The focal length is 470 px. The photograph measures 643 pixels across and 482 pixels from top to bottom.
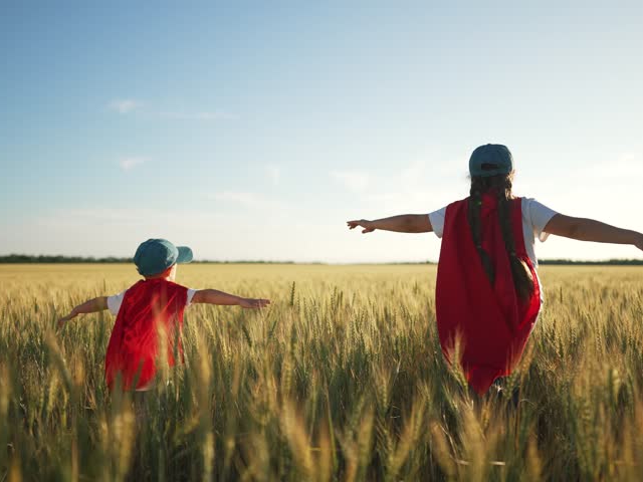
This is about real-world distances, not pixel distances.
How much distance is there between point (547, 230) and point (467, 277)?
42 centimetres

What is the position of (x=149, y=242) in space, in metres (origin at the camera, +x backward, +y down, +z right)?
(-2.32, 0.01, -0.87)

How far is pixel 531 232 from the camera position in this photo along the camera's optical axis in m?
2.24

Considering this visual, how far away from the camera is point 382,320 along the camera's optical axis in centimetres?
302

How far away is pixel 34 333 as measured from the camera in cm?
297

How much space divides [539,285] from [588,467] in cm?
127

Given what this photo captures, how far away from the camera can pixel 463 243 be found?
89.3 inches

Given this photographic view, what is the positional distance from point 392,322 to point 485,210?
40.9 inches

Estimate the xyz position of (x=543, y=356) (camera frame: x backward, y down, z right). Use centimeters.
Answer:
(-229, 56, 106)

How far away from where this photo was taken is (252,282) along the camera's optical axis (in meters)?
8.86

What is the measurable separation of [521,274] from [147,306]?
170cm

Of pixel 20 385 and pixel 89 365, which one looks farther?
pixel 89 365

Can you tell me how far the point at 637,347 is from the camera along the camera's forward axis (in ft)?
7.62

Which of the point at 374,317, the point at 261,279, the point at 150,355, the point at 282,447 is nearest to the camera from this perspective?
the point at 282,447

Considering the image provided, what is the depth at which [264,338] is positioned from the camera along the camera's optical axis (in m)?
2.33

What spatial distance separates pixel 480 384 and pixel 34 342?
101 inches

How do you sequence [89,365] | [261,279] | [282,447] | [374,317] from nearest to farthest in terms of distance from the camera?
[282,447], [89,365], [374,317], [261,279]

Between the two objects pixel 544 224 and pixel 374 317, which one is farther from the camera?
pixel 374 317

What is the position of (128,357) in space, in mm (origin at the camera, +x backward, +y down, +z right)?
(-1997, 507, -836)

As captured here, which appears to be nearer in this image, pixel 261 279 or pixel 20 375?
pixel 20 375

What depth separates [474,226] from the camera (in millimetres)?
2188

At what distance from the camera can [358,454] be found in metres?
1.05

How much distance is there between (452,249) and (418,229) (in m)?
0.29
